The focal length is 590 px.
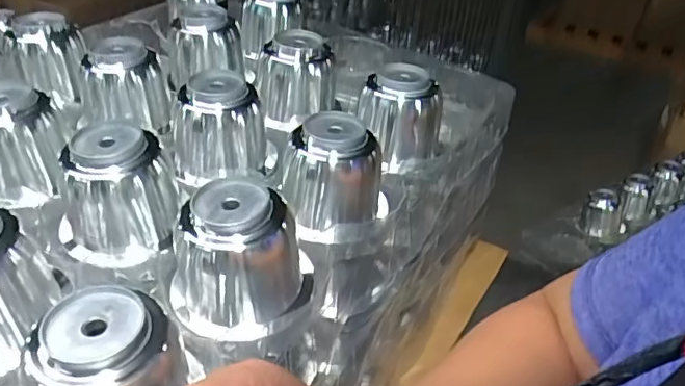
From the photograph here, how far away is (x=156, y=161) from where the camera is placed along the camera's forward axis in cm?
40.0

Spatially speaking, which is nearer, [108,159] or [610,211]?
[108,159]

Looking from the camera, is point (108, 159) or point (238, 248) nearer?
point (238, 248)

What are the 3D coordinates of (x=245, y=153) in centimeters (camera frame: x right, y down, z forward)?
(-8.0, -3.3, 48.6)

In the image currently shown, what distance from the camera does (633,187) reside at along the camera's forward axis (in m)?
1.252

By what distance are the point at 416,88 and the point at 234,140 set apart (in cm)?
15.6

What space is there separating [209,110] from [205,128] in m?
0.016

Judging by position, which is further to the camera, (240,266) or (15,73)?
(15,73)

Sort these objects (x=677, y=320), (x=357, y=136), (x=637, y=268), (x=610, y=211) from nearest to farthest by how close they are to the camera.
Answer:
(x=677, y=320) < (x=637, y=268) < (x=357, y=136) < (x=610, y=211)

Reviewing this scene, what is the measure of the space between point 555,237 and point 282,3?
0.805 m

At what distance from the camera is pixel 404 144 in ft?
1.667

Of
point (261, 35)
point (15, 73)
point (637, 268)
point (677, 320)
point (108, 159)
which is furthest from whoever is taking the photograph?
point (261, 35)

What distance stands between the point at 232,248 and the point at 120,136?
0.127 metres

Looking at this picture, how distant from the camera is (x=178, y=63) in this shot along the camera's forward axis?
601 millimetres

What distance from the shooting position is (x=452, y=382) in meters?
0.290

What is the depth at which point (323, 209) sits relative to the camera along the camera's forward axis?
1.417ft

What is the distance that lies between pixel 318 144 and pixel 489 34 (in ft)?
8.079

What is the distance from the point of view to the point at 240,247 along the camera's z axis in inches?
12.79

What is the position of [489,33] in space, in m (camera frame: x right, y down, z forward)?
(0.664, -0.720, 2.663)

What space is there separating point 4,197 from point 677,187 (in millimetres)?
1356

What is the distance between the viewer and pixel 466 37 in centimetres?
247.6

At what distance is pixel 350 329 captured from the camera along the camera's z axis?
47.7cm

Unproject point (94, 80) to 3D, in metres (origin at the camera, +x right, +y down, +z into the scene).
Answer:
(-0.211, -0.095, 0.498)
